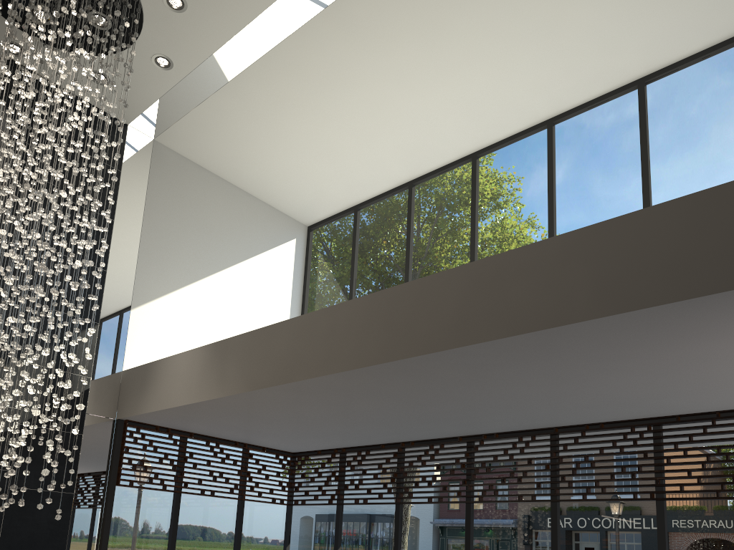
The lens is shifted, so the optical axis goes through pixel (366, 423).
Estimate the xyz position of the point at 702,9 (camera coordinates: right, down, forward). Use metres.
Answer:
(2.63, -3.25, 4.84)

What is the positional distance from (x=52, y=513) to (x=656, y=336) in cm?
512

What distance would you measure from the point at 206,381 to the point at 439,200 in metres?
3.53

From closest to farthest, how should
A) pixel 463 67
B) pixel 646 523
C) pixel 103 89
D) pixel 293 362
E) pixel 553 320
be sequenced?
pixel 553 320 < pixel 293 362 < pixel 646 523 < pixel 463 67 < pixel 103 89

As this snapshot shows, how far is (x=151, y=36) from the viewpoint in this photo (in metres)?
5.37

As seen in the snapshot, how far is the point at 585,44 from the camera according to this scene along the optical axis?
17.2 ft

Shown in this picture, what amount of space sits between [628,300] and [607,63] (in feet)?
12.2

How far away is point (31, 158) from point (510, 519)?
15.7 ft

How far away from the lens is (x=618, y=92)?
5675 millimetres

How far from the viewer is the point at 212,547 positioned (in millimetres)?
6804

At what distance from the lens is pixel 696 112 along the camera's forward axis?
5.19 meters

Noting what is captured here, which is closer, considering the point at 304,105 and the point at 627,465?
the point at 627,465

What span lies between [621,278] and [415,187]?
15.8 ft

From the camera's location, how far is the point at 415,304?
12.4ft

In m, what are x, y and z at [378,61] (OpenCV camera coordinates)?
(0.11, -3.24, 5.53)

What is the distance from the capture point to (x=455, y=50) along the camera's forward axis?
536 centimetres

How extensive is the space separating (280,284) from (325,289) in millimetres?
573

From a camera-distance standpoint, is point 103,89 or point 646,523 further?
point 103,89

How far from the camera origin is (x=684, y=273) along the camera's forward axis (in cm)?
274

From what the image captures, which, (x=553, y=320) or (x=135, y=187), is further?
(x=135, y=187)

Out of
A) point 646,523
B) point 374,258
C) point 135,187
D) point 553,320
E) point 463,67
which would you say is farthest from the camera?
point 374,258

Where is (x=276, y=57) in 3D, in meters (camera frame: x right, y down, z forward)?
(-0.81, -3.28, 5.54)

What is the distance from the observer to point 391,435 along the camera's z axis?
6.20 metres
